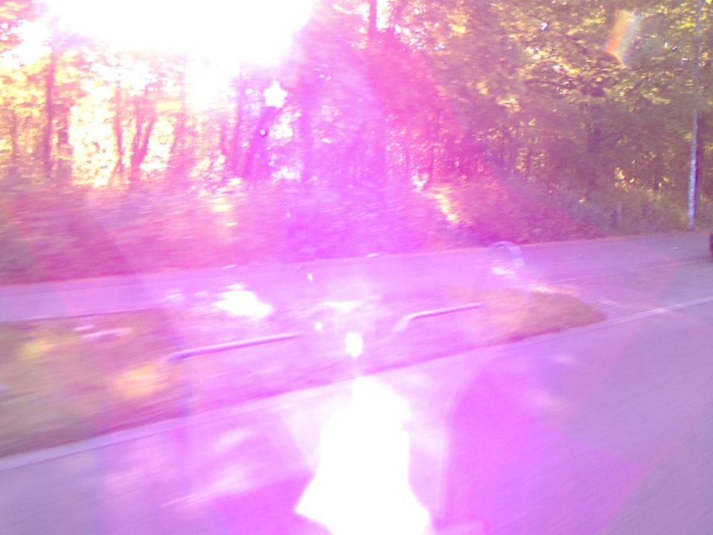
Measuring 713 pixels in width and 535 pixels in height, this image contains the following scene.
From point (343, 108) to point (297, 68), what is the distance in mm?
1826

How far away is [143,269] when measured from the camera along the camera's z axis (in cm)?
1063

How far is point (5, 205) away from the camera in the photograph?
962 centimetres

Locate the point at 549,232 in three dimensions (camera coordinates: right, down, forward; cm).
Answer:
(442, -82, 1863)

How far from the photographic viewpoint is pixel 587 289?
1148 centimetres

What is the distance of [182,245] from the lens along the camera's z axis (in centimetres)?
1115

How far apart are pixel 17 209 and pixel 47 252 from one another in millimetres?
862

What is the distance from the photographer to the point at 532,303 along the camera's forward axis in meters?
9.29

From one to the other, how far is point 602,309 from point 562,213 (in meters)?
10.3

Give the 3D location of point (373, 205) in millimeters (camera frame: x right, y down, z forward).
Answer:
(322, -1191, 15702)

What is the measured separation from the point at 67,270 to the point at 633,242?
13109mm

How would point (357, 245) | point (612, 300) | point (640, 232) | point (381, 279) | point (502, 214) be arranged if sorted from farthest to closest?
point (640, 232)
point (502, 214)
point (357, 245)
point (381, 279)
point (612, 300)

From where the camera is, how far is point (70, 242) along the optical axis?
390 inches

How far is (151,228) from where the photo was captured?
10811 mm

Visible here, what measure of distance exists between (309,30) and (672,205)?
13993 mm

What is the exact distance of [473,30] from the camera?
15439 mm

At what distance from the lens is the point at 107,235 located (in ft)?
33.8

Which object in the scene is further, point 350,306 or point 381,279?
point 381,279

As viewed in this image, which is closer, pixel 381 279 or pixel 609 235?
pixel 381 279

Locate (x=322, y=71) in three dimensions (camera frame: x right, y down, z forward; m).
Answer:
(-0.55, -3.04, 12.38)

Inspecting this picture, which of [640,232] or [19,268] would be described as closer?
[19,268]

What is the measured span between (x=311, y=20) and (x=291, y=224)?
336 centimetres

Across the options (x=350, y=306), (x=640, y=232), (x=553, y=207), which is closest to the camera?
(x=350, y=306)
